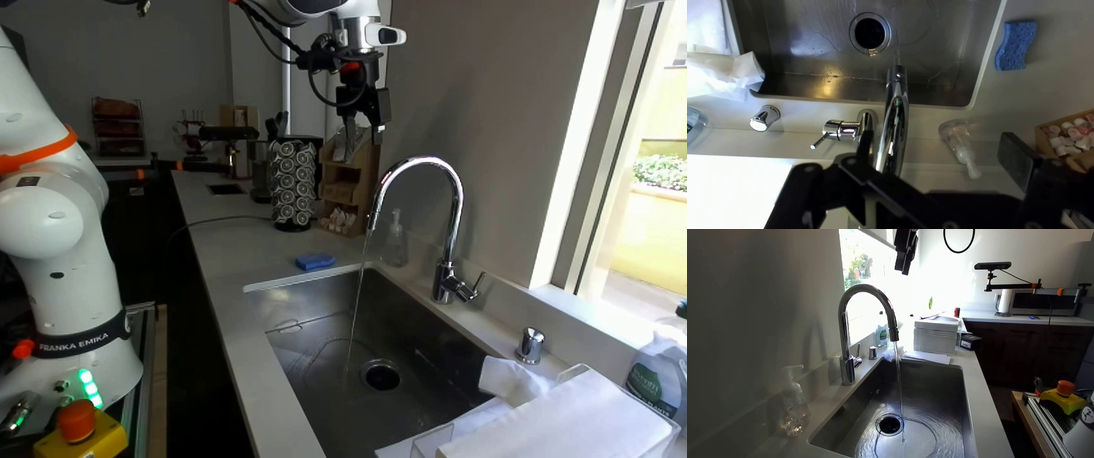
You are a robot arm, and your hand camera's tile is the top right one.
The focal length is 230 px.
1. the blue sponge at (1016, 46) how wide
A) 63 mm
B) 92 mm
A) 63 mm
